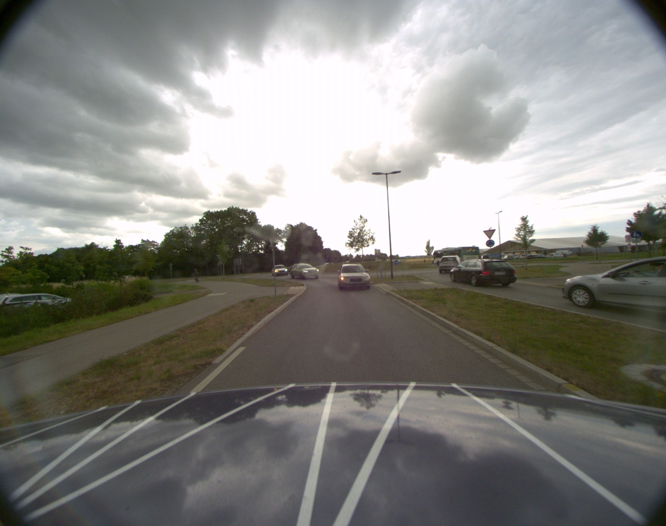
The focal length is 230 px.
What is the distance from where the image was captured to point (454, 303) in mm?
8314

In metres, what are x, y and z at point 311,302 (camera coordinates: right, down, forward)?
(-1.01, 1.58, 10.10)

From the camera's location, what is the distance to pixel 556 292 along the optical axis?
406 inches

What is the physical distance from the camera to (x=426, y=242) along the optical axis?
52560 mm

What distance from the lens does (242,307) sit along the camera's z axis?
9.16 meters

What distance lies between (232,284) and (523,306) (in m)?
20.2

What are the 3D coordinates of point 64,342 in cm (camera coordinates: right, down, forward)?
(-702, 200, 608)

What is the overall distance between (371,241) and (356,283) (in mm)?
26332

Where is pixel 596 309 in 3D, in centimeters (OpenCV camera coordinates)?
(698, 116, 624)

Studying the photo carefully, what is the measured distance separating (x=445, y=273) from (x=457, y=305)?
16857 mm

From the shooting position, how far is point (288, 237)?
212 feet

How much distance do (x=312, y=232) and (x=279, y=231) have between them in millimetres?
12149

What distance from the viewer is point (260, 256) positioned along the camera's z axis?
199 ft

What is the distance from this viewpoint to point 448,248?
38.8m

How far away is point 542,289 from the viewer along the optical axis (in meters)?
11.4

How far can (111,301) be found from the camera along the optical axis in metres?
12.3

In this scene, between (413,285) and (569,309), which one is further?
(413,285)

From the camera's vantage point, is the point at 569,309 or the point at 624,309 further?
the point at 569,309

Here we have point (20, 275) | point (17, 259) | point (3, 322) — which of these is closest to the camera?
point (3, 322)

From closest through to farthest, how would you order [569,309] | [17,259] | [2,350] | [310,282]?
[2,350] < [569,309] < [17,259] < [310,282]

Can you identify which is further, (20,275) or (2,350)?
(20,275)

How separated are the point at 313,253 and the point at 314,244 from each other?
4061mm

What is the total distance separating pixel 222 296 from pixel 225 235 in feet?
142
